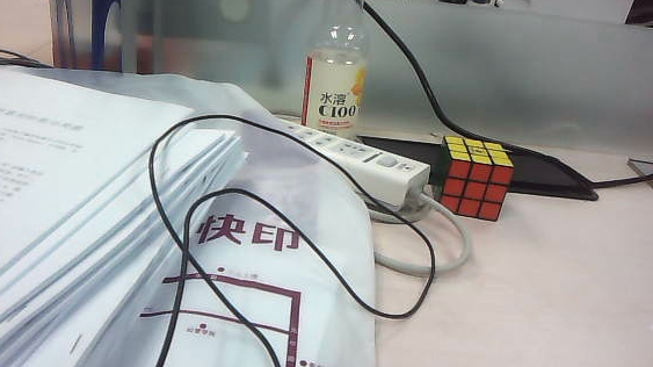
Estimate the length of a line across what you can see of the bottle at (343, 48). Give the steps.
Physical size ≈ 5.8 cm
Edge pixels: (311, 46), (366, 51)
Size in the image = √((366 - 311)² + (51 - 46)²) = 55 px
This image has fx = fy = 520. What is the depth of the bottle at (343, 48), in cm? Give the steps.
Distance from the camera = focal length · physical size / size in the image = 520 · 5.8 / 55 = 54.8 cm
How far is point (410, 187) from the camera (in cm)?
46.5
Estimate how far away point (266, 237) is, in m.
0.375
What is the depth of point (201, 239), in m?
0.360
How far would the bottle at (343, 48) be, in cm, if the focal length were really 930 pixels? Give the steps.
Distance from the camera = focal length · physical size / size in the image = 930 · 5.8 / 55 = 98.1 cm
